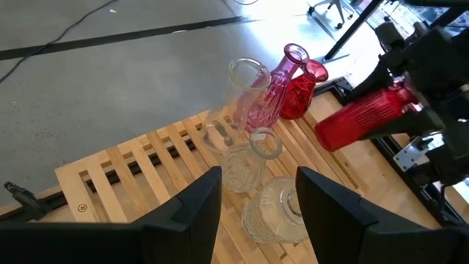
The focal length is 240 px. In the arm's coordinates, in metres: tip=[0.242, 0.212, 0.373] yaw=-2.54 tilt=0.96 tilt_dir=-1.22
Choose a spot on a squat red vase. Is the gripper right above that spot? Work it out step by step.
Squat red vase: pixel (300, 93)
Spot straight below the gripper: (186, 243)
Offset right in the picture ~ 0.152 m
Offset up in the picture ~ 0.227 m
Picture right, in the arm's axes = (cos(yaw), sin(yaw)) = (cos(-2.54), sin(-2.54)) = (-0.824, -0.566)
Picture up, in the arm's axes = (-sin(yaw), cos(yaw)) = (0.566, -0.824)
Move = offset right * picture right + offset up * picture up = 0.152 * (-0.824, -0.566) + 0.227 * (0.566, -0.824) = (0.003, -0.273) m
Target = tip + move = (0.242, 0.212) + (0.003, -0.273) = (0.245, -0.061) m
Distance to move = sqrt(0.003**2 + (-0.273)**2) = 0.273 m
Lined up (within 0.02 m)? 0.273 >= 0.02, so no
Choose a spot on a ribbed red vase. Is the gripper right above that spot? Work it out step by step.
Ribbed red vase: pixel (363, 116)
Spot straight below the gripper: (186, 243)
Offset right in the picture ~ 0.196 m
Offset up in the picture ~ 0.144 m
Picture right, in the arm's axes = (cos(yaw), sin(yaw)) = (cos(-2.54), sin(-2.54)) = (-0.824, -0.566)
Picture up, in the arm's axes = (-sin(yaw), cos(yaw)) = (0.566, -0.824)
Move = offset right * picture right + offset up * picture up = 0.196 * (-0.824, -0.566) + 0.144 * (0.566, -0.824) = (-0.080, -0.230) m
Target = tip + move = (0.242, 0.212) + (-0.080, -0.230) = (0.162, -0.018) m
Distance to move = sqrt((-0.080)**2 + (-0.230)**2) = 0.244 m
Lined up (within 0.02 m)? 0.244 >= 0.02, so no
